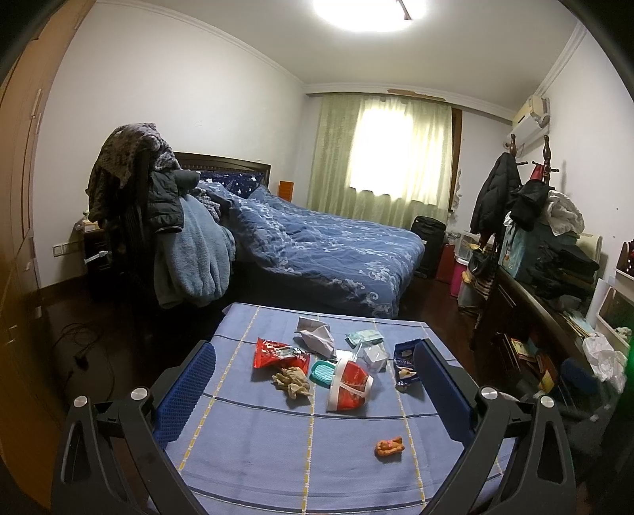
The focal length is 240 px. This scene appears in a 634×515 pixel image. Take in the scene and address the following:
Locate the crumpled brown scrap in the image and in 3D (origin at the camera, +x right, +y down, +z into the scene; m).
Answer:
[291,381], at (-0.035, 0.180, 0.371)

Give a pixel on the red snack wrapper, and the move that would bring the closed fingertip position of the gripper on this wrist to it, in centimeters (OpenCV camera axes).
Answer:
(279, 353), offset (-6.3, 12.0, 31.5)

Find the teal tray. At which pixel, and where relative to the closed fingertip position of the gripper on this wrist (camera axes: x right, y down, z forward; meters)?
(321, 372), offset (0.016, 0.149, 0.288)

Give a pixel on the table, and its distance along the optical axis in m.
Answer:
(246,448), 0.257 m

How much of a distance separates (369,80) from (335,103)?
2.335 feet

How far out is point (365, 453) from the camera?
0.27m

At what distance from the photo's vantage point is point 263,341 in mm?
468

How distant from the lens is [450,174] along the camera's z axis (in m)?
2.67

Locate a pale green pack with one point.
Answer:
[364, 337]

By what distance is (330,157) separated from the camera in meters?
3.38

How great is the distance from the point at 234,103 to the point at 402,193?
2434mm

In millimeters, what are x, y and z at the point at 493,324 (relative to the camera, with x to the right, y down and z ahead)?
(1096, 314, 1155)

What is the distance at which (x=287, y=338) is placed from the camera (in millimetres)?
528

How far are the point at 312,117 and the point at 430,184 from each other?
83.72 inches

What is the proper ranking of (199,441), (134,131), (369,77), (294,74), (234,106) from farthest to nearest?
(294,74), (369,77), (234,106), (134,131), (199,441)

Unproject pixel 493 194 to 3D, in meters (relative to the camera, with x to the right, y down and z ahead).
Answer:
(1.316, -0.571, 1.350)

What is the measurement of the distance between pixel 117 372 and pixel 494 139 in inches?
171.02

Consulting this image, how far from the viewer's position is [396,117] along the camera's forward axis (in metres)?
2.80

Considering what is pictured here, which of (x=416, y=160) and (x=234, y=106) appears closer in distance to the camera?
(x=234, y=106)

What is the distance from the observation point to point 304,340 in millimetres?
508

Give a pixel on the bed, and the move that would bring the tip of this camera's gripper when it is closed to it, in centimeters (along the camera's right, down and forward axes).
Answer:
[317, 254], offset (1.8, -10.7, 83.0)

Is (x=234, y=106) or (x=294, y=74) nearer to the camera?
(x=234, y=106)

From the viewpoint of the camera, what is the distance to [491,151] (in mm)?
2326
